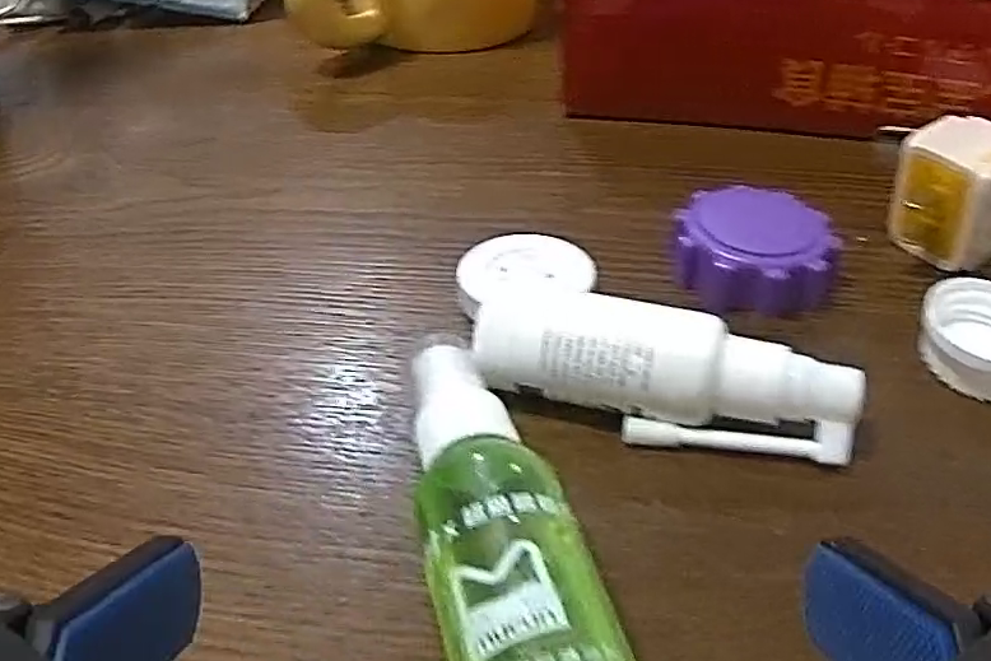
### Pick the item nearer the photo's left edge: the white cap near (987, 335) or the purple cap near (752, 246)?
the purple cap

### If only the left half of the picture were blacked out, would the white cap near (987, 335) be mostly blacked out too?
no

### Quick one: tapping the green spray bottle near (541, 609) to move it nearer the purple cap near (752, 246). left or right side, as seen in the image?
left

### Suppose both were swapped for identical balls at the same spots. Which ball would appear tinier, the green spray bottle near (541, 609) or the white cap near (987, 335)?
the white cap

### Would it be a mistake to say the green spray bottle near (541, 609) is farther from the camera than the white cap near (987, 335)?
yes

